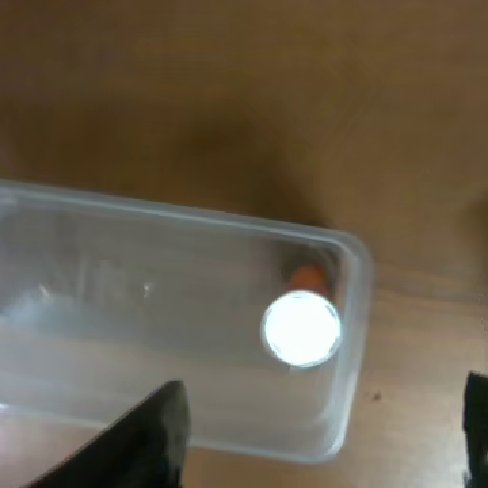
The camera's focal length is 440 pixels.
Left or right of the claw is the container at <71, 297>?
To grasp the container at <71, 297>, the jaws have to slide left.
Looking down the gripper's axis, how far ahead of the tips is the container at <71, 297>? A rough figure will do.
Looking down the gripper's axis, the fingertips are behind the container at <71, 297> by 9 in.
